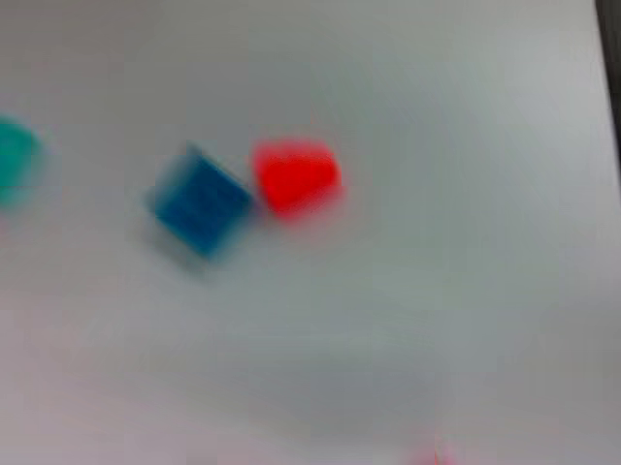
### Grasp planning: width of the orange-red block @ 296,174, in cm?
3.7 cm

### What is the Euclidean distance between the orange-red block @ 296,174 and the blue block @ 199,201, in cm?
4.3 cm

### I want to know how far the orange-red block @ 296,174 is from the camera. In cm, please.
25.3 cm

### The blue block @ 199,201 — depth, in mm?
253 mm

